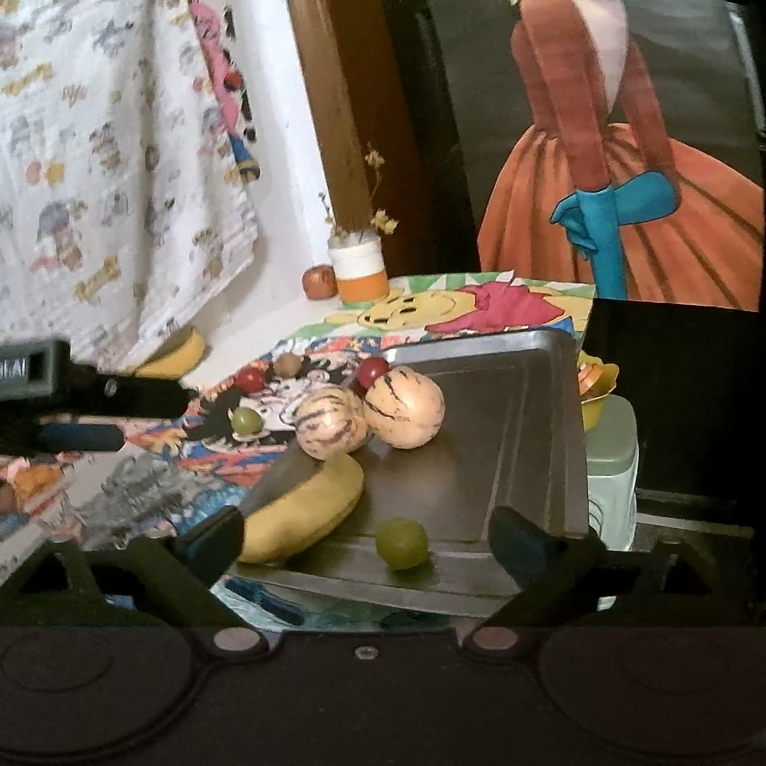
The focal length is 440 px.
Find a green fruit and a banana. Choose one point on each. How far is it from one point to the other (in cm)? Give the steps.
Green fruit: at (399, 538), depth ≈ 20.2 cm
Banana: at (288, 525), depth ≈ 22.1 cm
Gap across the image ≈ 5.6 cm
Depth gap = 22.1 - 20.2 = 1.9 cm
Distance = √(gap across the image² + depth gap²) = √(5.6² + 1.9²) = 5.9 cm
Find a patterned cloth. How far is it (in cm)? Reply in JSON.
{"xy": [68, 192], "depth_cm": 37.9}
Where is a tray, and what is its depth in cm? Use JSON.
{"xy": [510, 440], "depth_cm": 27.7}
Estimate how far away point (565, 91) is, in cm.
58.0
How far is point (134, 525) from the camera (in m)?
0.276
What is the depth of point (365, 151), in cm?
65.5
